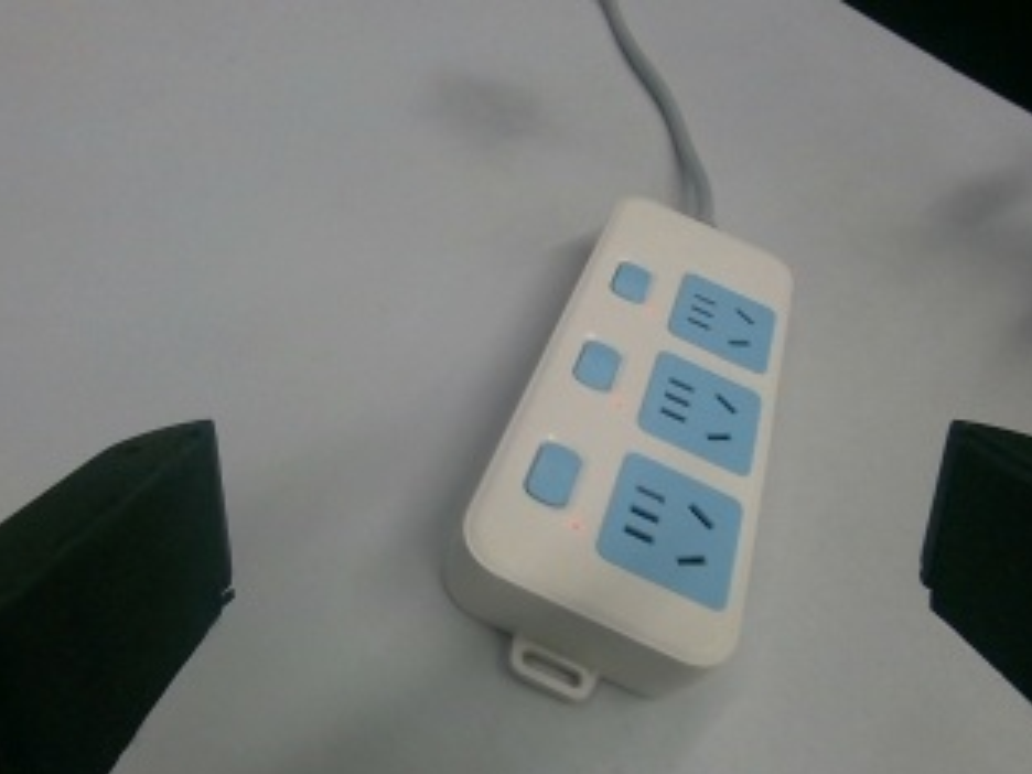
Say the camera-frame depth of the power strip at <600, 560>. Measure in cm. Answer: 16.9 cm
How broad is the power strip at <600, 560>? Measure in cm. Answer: 6.8 cm
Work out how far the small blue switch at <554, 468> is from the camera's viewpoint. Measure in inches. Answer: 7.2 in
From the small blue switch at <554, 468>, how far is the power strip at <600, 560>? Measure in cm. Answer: 2.6 cm
